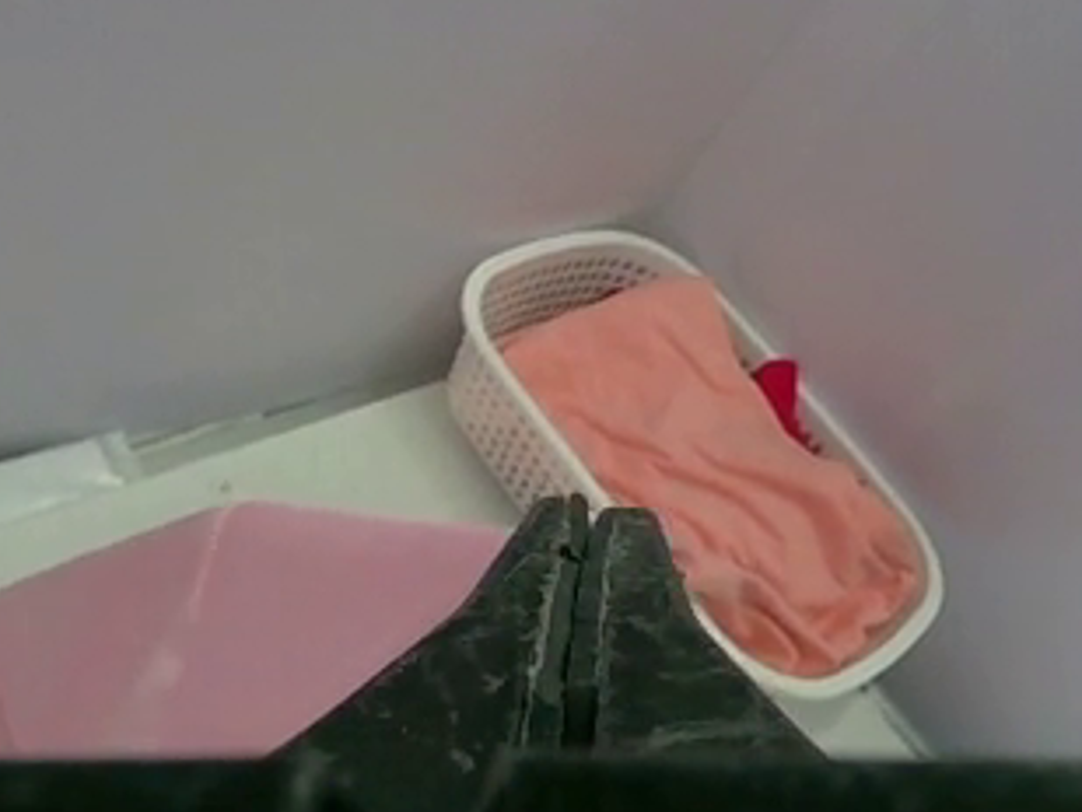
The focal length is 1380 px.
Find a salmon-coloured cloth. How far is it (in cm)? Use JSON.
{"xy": [800, 561], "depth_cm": 86.9}
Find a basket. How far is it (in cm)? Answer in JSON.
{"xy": [519, 288], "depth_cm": 91.7}
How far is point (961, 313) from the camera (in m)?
0.908
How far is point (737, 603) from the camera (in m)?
0.799
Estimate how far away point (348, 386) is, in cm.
90.4
